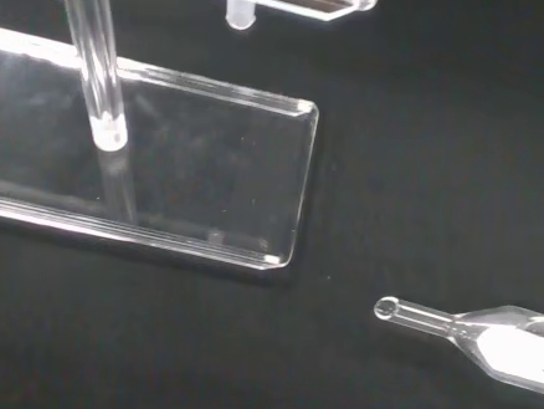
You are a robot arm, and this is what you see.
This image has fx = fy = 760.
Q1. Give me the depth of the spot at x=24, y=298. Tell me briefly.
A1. Around 34.9 centimetres.

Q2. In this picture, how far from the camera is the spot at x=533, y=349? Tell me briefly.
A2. The spot at x=533, y=349 sits about 35.5 centimetres away.

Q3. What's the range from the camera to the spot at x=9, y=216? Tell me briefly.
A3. 36.4 centimetres.

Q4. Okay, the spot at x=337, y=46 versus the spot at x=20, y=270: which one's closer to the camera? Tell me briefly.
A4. The spot at x=20, y=270 is in front.

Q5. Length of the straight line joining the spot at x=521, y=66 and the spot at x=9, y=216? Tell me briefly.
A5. Best guess: 29.0 centimetres.

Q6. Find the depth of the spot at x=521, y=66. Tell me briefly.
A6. Roughly 43.5 centimetres from the viewpoint.

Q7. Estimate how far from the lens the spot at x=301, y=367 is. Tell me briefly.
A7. It's roughly 34.8 centimetres from the lens.

